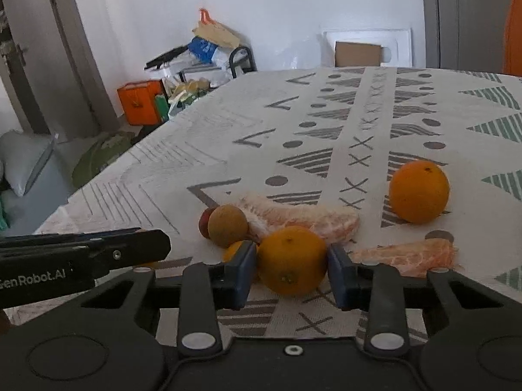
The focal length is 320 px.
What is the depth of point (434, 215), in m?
0.19
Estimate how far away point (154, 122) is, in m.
2.30
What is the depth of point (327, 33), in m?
1.62
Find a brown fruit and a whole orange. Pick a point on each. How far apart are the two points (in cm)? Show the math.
Brown fruit: at (228, 226), depth ≈ 19.6 cm
Whole orange: at (419, 187), depth ≈ 19.0 cm
Difference in the image plane ≈ 12.2 cm
Depth difference = 19.6 - 19.0 = 0.6 cm
Straight-line distance = √(difference in the image plane² + depth difference²) = √(12.2² + 0.6²) = 12.2 cm
